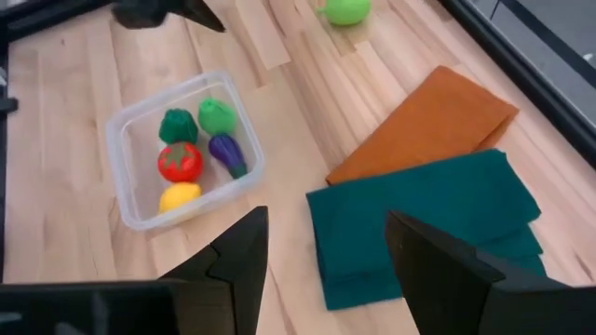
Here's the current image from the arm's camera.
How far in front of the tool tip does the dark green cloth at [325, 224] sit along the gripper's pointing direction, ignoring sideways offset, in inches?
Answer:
Roughly 8.0 in ahead of the tips.
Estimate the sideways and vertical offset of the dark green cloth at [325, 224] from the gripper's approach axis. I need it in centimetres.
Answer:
Move 2.3 cm right and 12.1 cm down.
